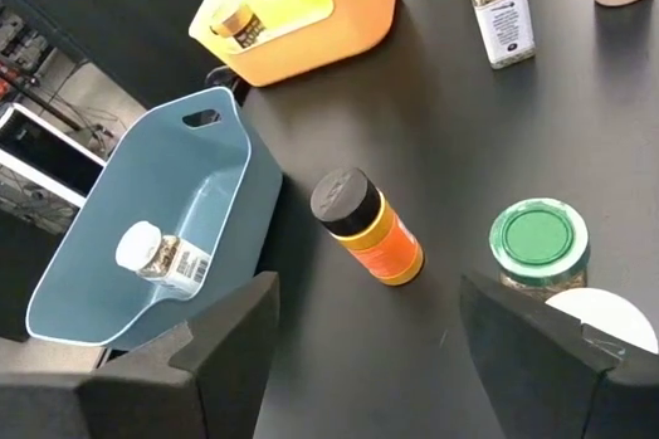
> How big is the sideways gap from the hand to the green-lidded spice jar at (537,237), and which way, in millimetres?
Something like 90 mm right.
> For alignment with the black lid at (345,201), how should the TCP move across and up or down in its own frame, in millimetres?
Move the gripper 3 mm left and 28 mm down.
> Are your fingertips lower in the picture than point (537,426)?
No.
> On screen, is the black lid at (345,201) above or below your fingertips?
The black lid at (345,201) appears above the fingertips in the camera image.
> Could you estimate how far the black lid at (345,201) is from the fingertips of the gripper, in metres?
0.163 m.
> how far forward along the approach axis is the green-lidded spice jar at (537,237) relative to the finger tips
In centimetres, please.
8.7 cm.
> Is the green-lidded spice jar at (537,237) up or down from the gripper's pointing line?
It's down.
